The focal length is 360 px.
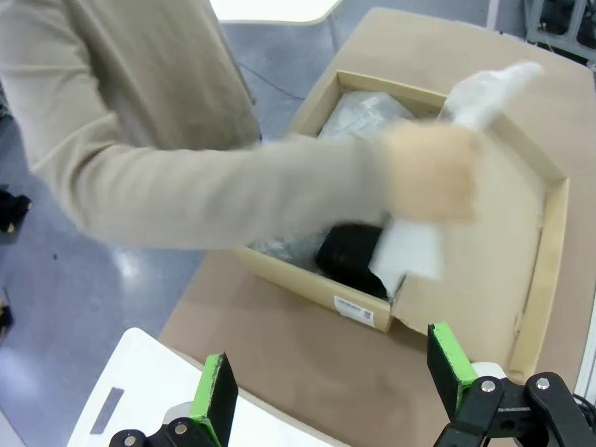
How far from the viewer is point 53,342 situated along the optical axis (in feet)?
5.44

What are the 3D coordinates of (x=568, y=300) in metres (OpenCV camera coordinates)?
(0.402, 0.112, 0.426)

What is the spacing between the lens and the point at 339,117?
50.1cm

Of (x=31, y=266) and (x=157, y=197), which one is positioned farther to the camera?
(x=31, y=266)

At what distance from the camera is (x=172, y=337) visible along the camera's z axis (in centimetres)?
51.6

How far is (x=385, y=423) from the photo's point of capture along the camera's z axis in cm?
40.9

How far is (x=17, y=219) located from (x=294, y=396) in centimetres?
273.1

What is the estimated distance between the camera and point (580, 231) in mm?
467

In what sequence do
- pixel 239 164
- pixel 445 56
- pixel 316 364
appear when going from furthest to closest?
pixel 445 56 → pixel 316 364 → pixel 239 164

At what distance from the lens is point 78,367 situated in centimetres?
156.3

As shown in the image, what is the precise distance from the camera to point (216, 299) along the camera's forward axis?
534 mm

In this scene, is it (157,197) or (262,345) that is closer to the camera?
(157,197)

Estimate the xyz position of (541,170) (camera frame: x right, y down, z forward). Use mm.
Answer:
(402, -90, 503)

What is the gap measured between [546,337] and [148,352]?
0.54m

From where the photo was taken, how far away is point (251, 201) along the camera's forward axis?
0.27m

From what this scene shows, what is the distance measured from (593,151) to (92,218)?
2.646 ft

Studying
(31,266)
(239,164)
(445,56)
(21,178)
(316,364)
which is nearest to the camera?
(239,164)

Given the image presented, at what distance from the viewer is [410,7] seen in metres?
2.20

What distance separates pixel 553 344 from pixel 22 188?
323.4cm

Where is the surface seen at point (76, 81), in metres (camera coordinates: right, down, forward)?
(-0.235, -0.152, 0.316)

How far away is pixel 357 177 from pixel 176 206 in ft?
0.47

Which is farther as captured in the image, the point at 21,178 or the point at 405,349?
the point at 21,178

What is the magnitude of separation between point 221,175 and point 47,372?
2.07 m
